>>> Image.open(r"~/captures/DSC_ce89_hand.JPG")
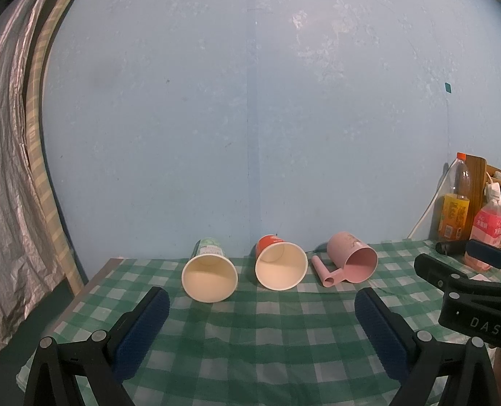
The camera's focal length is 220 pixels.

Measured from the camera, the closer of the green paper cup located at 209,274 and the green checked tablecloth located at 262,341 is the green checked tablecloth.
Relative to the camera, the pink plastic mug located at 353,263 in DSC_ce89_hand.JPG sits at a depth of 16 in.
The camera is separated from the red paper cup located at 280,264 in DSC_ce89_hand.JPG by 15 in.
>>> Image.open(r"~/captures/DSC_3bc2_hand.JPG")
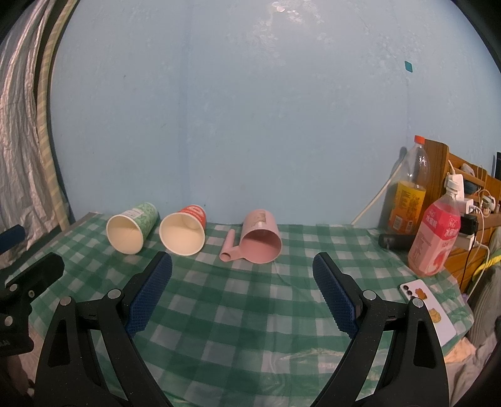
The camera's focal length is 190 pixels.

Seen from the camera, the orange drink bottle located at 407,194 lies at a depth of 13 in.
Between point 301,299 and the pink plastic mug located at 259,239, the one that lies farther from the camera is the pink plastic mug located at 259,239.
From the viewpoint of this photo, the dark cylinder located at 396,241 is 13 in away.
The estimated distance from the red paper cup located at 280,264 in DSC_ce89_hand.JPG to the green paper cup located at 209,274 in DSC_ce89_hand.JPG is 5 in.
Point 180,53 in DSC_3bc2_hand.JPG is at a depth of 12 in.
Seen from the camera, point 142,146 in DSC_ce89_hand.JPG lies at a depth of 16 in.
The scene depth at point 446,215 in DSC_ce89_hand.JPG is 17 in.
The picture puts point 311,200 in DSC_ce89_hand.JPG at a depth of 18 in.
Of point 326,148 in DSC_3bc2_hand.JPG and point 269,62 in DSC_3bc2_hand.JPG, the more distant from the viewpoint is point 326,148 in DSC_3bc2_hand.JPG.
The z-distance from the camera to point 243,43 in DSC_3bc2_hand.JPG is 12 in.
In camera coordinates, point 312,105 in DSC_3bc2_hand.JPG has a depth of 14 in.
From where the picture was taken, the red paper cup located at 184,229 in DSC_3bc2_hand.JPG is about 15 in away.
